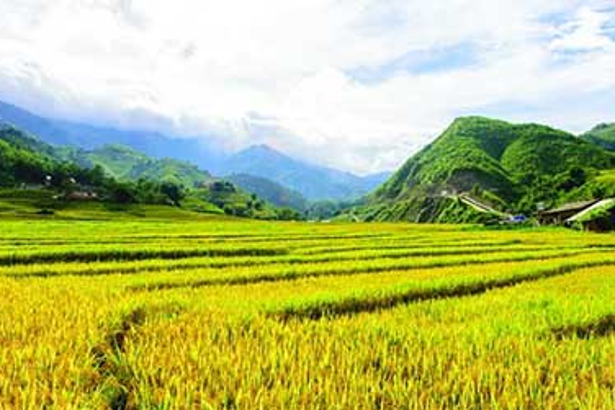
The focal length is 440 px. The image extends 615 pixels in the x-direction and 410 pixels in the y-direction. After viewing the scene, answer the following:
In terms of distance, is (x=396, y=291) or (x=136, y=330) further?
(x=396, y=291)

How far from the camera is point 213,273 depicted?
1161 cm

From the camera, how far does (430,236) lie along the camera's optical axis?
3516 centimetres

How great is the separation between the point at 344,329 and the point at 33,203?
88.1 m

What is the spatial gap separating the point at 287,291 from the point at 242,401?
18.5 feet

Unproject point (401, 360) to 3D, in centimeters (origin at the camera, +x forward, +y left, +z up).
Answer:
(404, -87, -147)

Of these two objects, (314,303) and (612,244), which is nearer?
(314,303)

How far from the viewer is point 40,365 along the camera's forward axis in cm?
350

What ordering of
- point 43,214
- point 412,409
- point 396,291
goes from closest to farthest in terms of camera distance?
point 412,409 → point 396,291 → point 43,214

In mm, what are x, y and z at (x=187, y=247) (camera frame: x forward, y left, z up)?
(19436, 5350, -1967)

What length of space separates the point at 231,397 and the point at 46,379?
150cm

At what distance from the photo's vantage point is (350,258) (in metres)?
17.1

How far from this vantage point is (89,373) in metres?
3.52

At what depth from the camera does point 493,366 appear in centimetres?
382

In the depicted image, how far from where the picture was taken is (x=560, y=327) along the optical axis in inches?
223

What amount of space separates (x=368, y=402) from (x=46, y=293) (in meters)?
6.77

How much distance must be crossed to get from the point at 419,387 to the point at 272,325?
2.43 m

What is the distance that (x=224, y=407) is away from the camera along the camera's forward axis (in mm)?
2791

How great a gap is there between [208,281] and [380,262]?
7191 mm

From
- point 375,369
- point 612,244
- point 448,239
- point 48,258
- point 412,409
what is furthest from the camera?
point 448,239

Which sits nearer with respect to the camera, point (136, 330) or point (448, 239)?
point (136, 330)

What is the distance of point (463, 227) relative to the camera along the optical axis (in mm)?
59138

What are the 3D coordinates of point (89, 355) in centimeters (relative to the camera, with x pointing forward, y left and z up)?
(396, 204, -141)
